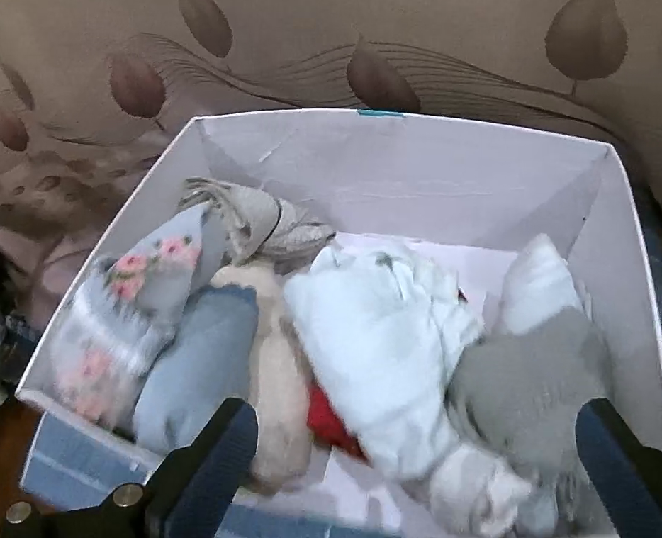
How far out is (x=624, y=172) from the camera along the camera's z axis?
0.216 m

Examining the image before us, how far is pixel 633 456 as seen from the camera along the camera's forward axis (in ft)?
0.228

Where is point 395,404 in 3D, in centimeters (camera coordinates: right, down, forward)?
(2.6, 5.8, 18.0)

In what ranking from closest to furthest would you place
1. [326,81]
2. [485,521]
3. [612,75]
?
[485,521]
[612,75]
[326,81]

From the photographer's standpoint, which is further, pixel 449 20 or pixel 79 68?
pixel 79 68

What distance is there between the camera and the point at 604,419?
0.277 ft

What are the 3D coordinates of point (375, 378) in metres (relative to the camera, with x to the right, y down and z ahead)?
(0.019, 0.048, 0.187)

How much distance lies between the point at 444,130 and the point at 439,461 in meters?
0.213

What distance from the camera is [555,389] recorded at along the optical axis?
0.165 meters

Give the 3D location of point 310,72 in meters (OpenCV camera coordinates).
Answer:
(-0.023, -0.169, 0.355)

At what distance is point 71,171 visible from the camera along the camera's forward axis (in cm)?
56.5

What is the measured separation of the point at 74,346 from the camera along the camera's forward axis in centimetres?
17.9

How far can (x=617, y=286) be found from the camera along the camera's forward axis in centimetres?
20.7

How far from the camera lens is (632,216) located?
0.198 m

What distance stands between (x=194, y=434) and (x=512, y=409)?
13.9 cm

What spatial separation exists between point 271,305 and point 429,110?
20.8cm

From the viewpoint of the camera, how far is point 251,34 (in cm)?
33.3

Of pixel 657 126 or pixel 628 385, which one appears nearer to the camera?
pixel 628 385

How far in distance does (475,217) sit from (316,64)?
18.5cm

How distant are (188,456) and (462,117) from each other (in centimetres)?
33.1

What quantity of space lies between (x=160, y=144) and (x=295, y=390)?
420 millimetres

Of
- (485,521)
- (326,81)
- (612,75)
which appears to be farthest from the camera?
(326,81)

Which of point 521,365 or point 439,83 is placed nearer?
point 521,365
